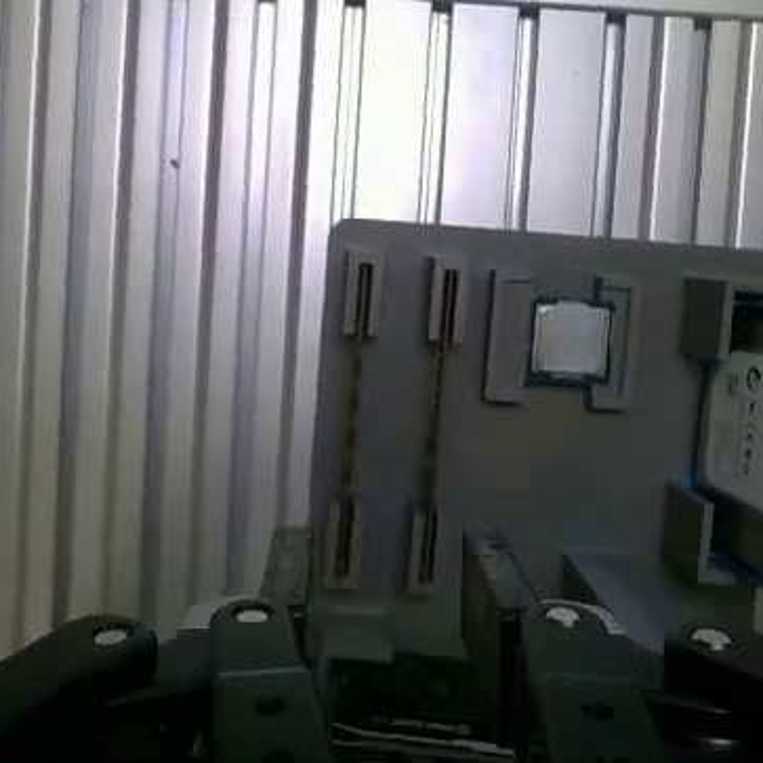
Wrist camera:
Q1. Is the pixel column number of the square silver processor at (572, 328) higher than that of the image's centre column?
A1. yes

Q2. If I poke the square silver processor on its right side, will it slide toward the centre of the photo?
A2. yes

